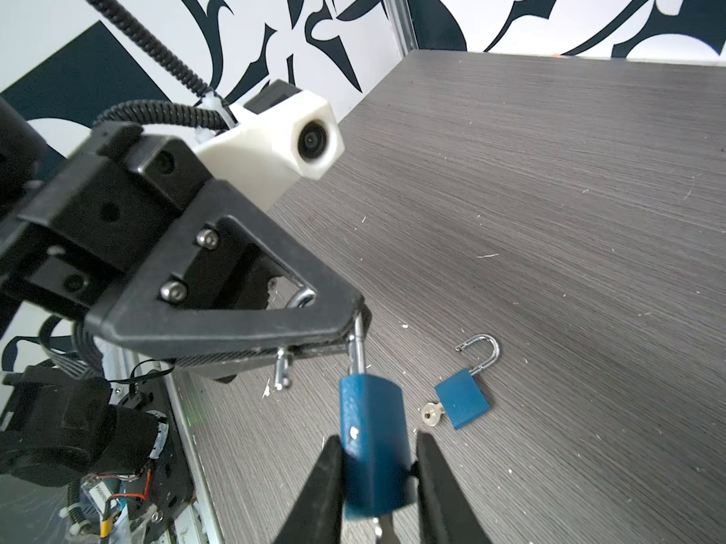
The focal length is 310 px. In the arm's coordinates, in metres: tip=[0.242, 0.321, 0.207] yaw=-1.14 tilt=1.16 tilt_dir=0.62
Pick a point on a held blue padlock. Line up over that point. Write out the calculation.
Held blue padlock: pixel (370, 409)
Where the gripper would land: (378, 449)
Gap right in the picture ≈ 0.006 m (measured parallel to the ground, though from here the point appears left of the landing spot)
Gap up in the picture ≈ 0.006 m
Picture right, in the arm's axes = (cos(yaw), sin(yaw)) = (cos(-1.14), sin(-1.14)) = (0.418, -0.909)
Picture up, in the arm's axes = (-sin(yaw), cos(yaw)) = (0.909, 0.418)
Move = gap right × picture right + gap up × picture up = 0.006 × (0.418, -0.909) + 0.006 × (0.909, 0.418) = (0.008, -0.003) m
Target = tip + move = (0.242, 0.321) + (0.008, -0.003) = (0.250, 0.318) m
Length of the move = √(0.008² + (-0.003)²) = 0.009 m
Lined up before moving (within 0.02 m)? 0.009 < 0.02, so yes
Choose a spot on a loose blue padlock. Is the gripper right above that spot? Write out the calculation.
Loose blue padlock: pixel (461, 399)
Where the gripper would land: (378, 449)
Gap right in the picture ≈ 0.001 m
Gap up in the picture ≈ 0.061 m
Picture right, in the arm's axes = (cos(yaw), sin(yaw)) = (cos(-1.14), sin(-1.14)) = (0.418, -0.909)
Picture up, in the arm's axes = (-sin(yaw), cos(yaw)) = (0.909, 0.418)
Move = gap right × picture right + gap up × picture up = 0.001 × (0.418, -0.909) + 0.061 × (0.909, 0.418) = (0.056, 0.025) m
Target = tip + move = (0.242, 0.321) + (0.056, 0.025) = (0.298, 0.346) m
Length of the move = √(0.056² + 0.025²) = 0.061 m
Lined up (within 0.02 m)? 0.061 ≥ 0.02, so no
